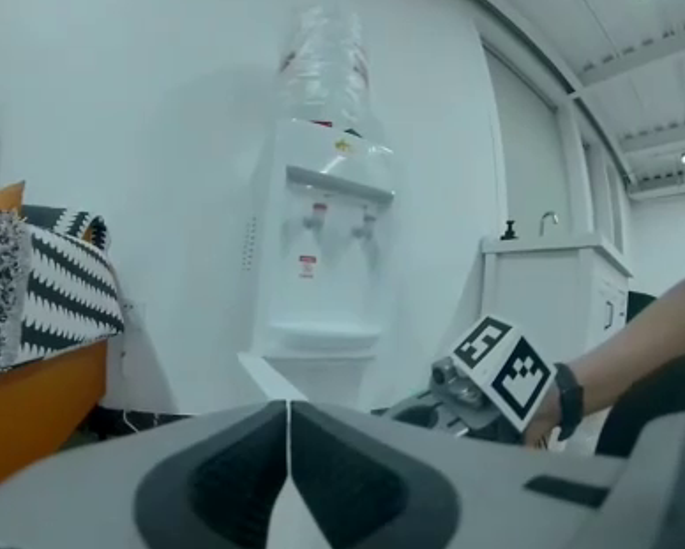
Of the spot at pixel (x=263, y=113) and the spot at pixel (x=308, y=309), which has the smaller depth? Answer: spot at pixel (x=308, y=309)
Of the spot at pixel (x=530, y=274) and the dispenser at (x=320, y=263), which has the smaller depth? Answer: dispenser at (x=320, y=263)
Of the spot at pixel (x=385, y=36) and the spot at pixel (x=80, y=325), which has the smaller depth? Answer: spot at pixel (x=80, y=325)
Estimate the distance that separates the spot at pixel (x=263, y=113) and the dispenser at (x=320, y=263). Answer in cm. Number only. Answer: 57.7
How far away from the viewer does the spot at pixel (x=53, y=209) sit (cm)? Number only. Answer: 43.8
Determine whether the spot at pixel (x=80, y=82) is positioned at a distance of less than 20cm from the camera. Answer: No
